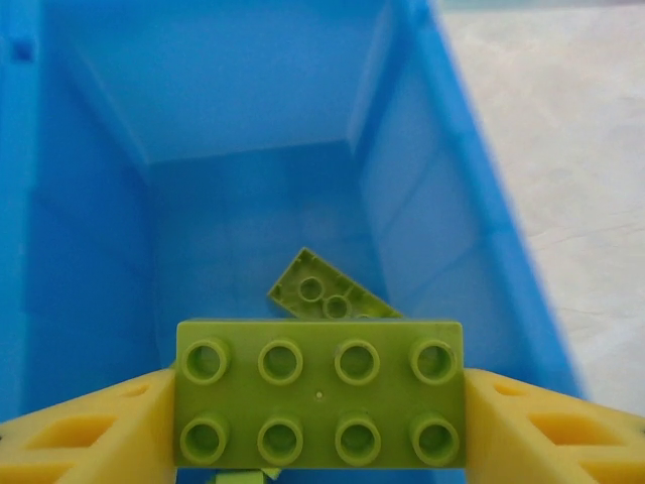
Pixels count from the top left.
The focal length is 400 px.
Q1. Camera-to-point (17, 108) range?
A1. around 0.122 m

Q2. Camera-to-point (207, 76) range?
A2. around 0.185 m

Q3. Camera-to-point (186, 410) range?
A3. around 0.084 m

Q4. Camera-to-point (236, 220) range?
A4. around 0.231 m

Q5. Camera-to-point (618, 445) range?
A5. around 0.061 m

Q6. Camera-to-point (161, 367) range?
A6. around 0.199 m

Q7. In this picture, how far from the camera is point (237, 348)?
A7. around 0.084 m

